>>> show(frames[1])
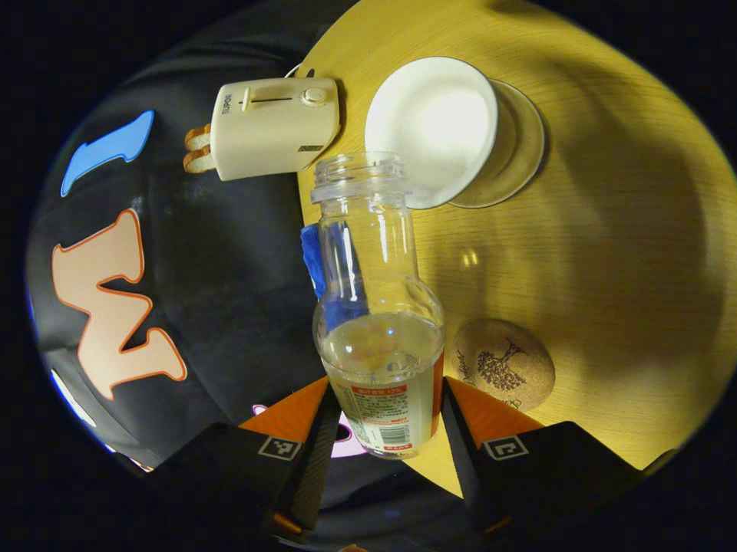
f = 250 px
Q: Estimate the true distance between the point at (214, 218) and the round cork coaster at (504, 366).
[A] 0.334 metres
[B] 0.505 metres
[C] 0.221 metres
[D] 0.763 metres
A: B
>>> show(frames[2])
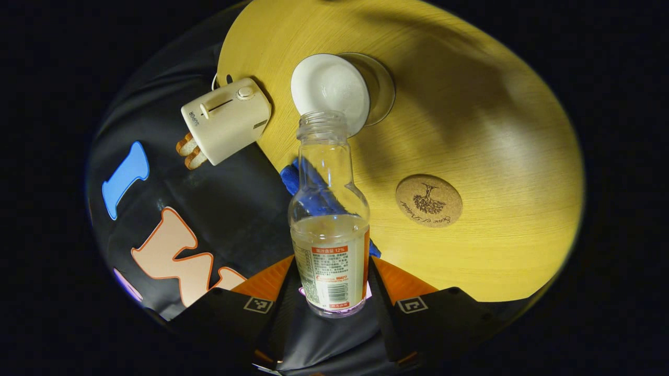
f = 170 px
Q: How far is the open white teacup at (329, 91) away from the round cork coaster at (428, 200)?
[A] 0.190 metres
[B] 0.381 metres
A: A
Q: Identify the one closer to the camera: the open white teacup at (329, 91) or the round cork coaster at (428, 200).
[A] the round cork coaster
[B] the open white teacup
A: B
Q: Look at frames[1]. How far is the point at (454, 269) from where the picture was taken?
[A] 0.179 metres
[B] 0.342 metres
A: A
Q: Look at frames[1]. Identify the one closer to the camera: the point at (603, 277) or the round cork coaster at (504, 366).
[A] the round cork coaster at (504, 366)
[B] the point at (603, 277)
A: B
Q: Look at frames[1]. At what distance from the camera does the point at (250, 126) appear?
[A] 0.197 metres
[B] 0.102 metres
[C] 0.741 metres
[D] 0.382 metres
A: A
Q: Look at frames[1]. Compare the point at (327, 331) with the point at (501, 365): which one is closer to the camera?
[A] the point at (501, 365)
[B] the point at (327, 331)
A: B
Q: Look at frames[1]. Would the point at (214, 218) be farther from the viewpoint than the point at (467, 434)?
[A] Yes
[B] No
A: A
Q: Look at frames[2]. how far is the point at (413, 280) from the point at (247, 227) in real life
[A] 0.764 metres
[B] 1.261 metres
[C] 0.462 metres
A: C
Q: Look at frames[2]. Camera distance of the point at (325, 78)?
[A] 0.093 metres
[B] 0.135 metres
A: B
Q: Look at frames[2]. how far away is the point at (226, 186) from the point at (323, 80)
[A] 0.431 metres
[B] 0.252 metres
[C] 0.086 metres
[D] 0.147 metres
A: A
